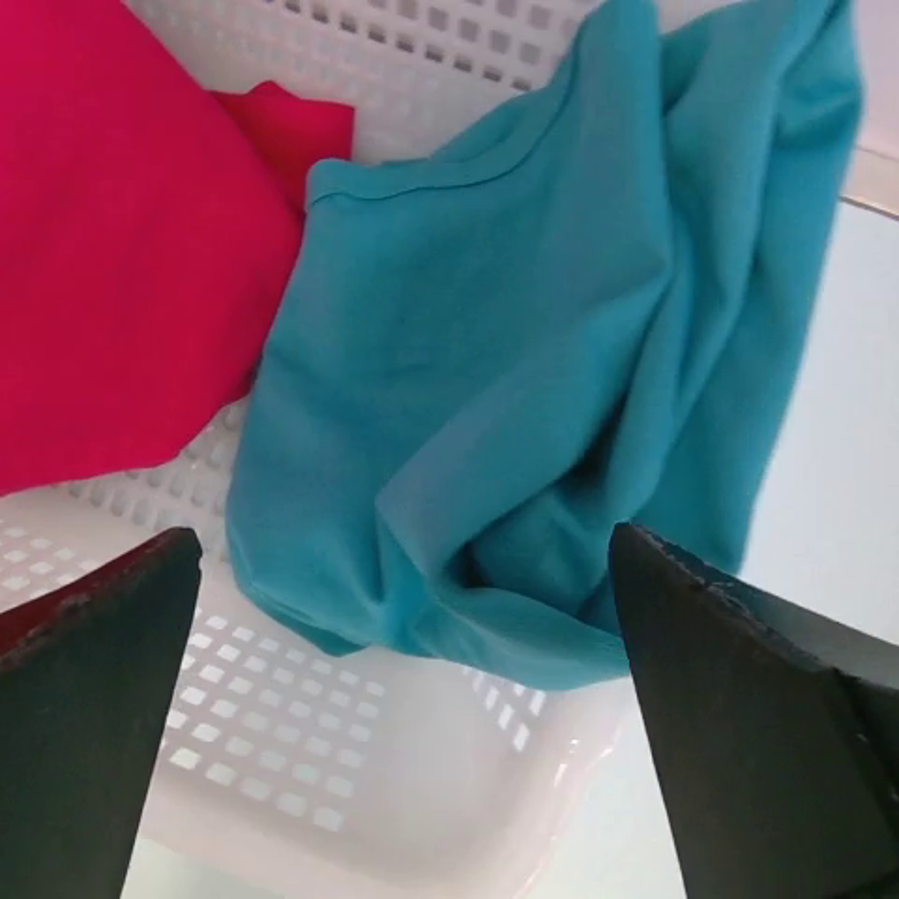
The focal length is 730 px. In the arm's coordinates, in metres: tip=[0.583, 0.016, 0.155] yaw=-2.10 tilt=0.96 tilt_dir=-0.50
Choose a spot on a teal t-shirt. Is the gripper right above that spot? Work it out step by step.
Teal t-shirt: pixel (444, 441)
Spot straight below the gripper: (407, 538)
Error right in the picture ~ 0.009 m
Error up in the picture ~ 0.023 m
Picture right, in the arm's axes = (cos(yaw), sin(yaw)) = (cos(-2.10), sin(-2.10)) = (-0.505, -0.863)
Picture up, in the arm's axes = (-sin(yaw), cos(yaw)) = (0.863, -0.505)
Move = error right * picture right + error up * picture up = 0.009 * (-0.505, -0.863) + 0.023 * (0.863, -0.505) = (0.015, -0.019) m
New position = tip + move = (0.583, 0.016) + (0.015, -0.019) = (0.598, -0.003) m
Length of the move = sqrt(0.015**2 + (-0.019)**2) = 0.024 m
Lined up (within 0.02 m)? 0.024 >= 0.02, so no
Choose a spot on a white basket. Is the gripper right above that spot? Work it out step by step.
White basket: pixel (369, 776)
Spot straight below the gripper: (407, 538)
Error right in the picture ~ -0.014 m
Error up in the picture ~ -0.072 m
Picture right, in the arm's axes = (cos(yaw), sin(yaw)) = (cos(-2.10), sin(-2.10)) = (-0.505, -0.863)
Picture up, in the arm's axes = (-sin(yaw), cos(yaw)) = (0.863, -0.505)
Move = error right * picture right + error up * picture up = -0.014 * (-0.505, -0.863) + (-0.072) * (0.863, -0.505) = (-0.055, 0.048) m
New position = tip + move = (0.583, 0.016) + (-0.055, 0.048) = (0.528, 0.064) m
Length of the move = sqrt((-0.055)**2 + 0.048**2) = 0.073 m
Lined up (within 0.02 m)? 0.073 >= 0.02, so no
